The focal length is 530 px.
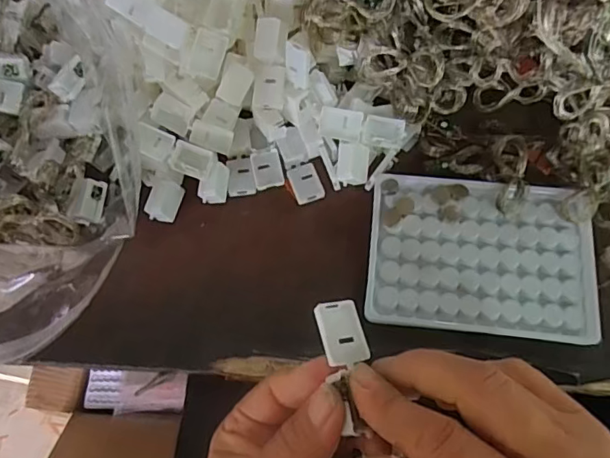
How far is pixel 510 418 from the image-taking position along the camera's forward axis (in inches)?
7.15

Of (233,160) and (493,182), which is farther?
(233,160)

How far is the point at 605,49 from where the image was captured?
0.979 ft

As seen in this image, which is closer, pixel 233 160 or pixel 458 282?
pixel 458 282

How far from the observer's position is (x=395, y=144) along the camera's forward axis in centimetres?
34.6

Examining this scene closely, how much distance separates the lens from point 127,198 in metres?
0.337

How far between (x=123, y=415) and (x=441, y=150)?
0.681 metres

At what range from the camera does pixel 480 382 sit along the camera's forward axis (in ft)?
0.623

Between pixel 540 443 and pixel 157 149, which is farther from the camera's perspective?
pixel 157 149

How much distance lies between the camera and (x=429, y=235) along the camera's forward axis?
32.1cm

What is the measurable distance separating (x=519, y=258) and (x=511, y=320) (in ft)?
0.124

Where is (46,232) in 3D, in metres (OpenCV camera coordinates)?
(-0.154, 0.002, 0.314)

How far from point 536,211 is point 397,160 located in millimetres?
95

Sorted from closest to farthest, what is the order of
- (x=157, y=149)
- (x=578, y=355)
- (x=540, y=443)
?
(x=540, y=443), (x=578, y=355), (x=157, y=149)

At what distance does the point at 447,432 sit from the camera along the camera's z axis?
184 mm

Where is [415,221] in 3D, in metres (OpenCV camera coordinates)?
(0.068, -0.005, 0.325)

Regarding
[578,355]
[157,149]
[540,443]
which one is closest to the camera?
[540,443]

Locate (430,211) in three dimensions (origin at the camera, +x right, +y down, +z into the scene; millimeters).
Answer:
(78, -11, 326)

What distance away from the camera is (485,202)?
12.86 inches

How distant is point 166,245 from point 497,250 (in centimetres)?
20.9

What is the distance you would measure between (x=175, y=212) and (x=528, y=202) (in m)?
0.226

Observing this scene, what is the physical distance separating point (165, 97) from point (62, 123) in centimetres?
6.5

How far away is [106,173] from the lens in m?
0.334
